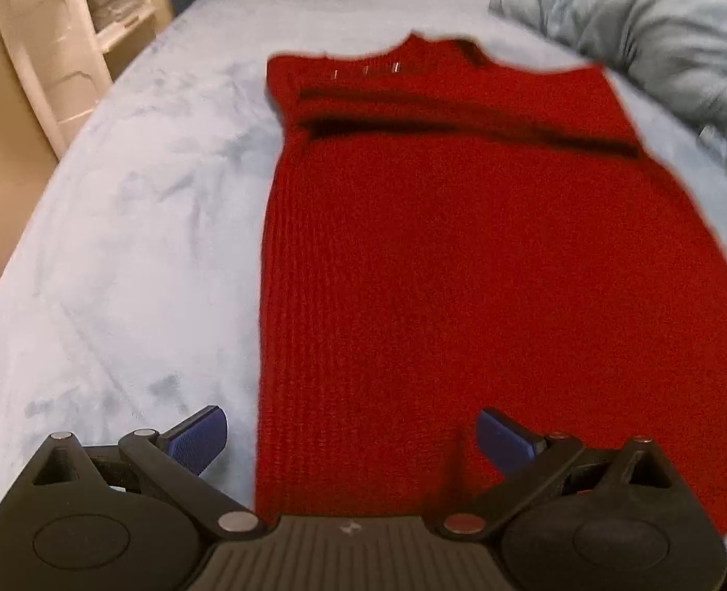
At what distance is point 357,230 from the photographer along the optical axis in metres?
0.258

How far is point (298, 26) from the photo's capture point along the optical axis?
1.922 feet

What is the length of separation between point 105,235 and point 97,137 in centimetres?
21.0

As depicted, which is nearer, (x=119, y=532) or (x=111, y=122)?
(x=119, y=532)

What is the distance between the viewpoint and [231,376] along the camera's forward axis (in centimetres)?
20.2

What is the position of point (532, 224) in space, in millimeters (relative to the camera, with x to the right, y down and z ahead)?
(129, -55, 274)

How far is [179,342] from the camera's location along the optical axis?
213 millimetres

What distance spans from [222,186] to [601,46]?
821 millimetres

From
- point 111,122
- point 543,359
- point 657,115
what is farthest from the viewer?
point 657,115

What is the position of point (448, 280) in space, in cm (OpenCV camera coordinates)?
(5.3, -0.9, 23.8)

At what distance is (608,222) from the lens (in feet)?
0.935

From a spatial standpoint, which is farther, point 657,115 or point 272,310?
point 657,115

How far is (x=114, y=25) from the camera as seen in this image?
66.8 centimetres

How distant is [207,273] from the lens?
243 millimetres

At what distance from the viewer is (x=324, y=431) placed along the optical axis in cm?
17.7

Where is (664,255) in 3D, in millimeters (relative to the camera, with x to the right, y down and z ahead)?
(270, -39, 268)

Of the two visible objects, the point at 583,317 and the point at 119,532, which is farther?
the point at 583,317

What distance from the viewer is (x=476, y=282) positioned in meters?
0.238

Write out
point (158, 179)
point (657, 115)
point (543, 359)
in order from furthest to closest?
point (657, 115) > point (158, 179) > point (543, 359)

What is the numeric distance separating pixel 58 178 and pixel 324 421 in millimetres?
409

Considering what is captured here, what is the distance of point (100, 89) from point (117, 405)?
0.921 meters

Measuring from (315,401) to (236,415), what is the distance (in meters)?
0.045

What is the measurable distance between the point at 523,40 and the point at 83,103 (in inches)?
40.87
